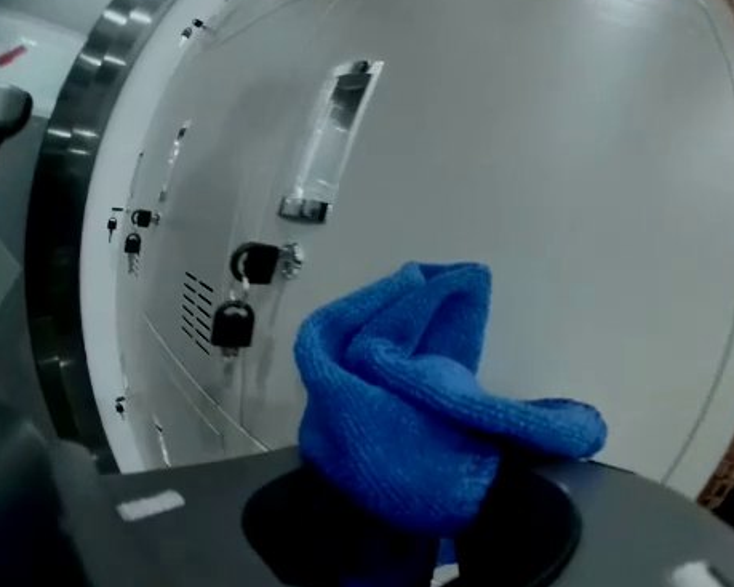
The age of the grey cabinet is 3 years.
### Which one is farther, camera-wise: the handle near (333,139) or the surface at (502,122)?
the handle near (333,139)

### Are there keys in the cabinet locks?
Yes, keys with black heads hang from the locks.

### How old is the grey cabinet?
3 years old.

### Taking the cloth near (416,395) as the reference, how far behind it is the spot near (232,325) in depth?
6.4 cm

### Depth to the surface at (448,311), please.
8.4 cm

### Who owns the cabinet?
I can't tell from the photo who owns the cabinet.

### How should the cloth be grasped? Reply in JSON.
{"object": "blue cloth", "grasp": "pinch a raised fold from above", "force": "gentle but firm", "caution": "avoid snagging the fabric"}

